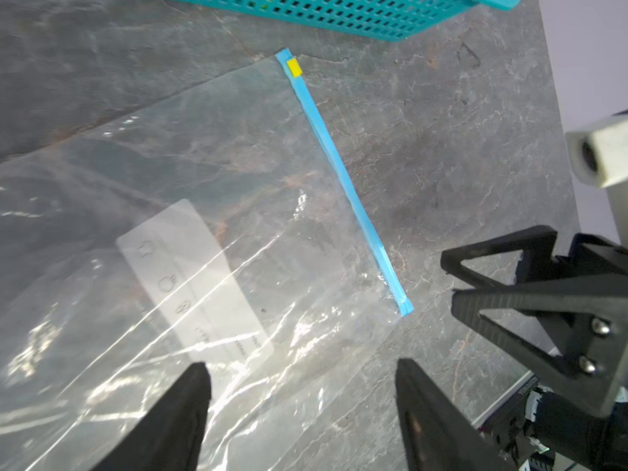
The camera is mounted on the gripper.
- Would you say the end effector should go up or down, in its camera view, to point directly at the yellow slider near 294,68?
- Up
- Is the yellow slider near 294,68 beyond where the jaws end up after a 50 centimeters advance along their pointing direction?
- No
